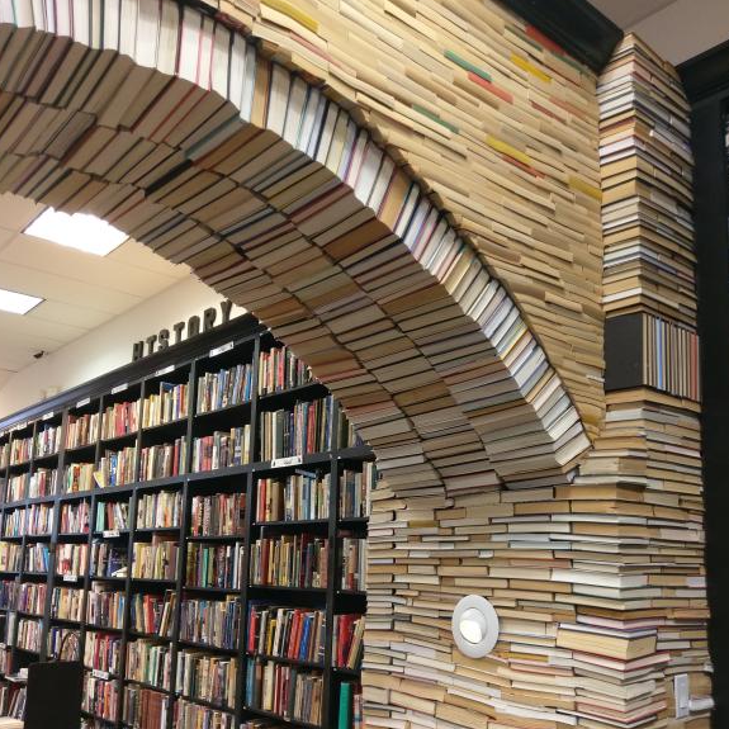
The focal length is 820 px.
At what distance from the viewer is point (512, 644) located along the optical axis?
219cm

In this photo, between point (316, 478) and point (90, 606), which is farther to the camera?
point (90, 606)

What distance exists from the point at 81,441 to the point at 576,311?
16.7 feet

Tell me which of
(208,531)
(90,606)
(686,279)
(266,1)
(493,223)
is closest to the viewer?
(266,1)

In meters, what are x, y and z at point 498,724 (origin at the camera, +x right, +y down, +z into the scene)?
(0.35, 0.95, 2.17)

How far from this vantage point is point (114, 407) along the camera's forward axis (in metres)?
5.94

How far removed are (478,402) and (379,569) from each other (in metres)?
0.74

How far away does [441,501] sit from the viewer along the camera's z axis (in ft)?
8.04

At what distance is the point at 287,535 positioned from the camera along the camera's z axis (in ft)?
13.3

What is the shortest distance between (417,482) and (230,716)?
233cm

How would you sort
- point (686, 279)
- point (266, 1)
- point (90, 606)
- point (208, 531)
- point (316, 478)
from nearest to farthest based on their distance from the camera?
1. point (266, 1)
2. point (686, 279)
3. point (316, 478)
4. point (208, 531)
5. point (90, 606)

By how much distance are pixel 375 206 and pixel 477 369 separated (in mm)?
538

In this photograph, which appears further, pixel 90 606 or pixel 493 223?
pixel 90 606

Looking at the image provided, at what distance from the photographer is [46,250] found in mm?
5676

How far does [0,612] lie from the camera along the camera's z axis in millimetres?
7573

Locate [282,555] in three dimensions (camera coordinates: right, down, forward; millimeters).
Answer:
(-395, 917, 3930)

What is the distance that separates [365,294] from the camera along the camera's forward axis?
205 centimetres

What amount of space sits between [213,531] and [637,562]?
291 centimetres

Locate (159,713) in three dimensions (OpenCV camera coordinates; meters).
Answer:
(-1.19, 2.02, 4.77)

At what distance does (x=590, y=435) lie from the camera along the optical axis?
7.29 ft

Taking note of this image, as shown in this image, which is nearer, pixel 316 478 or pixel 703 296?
pixel 703 296

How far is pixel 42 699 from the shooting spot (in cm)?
446

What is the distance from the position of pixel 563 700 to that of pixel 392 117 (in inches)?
58.5
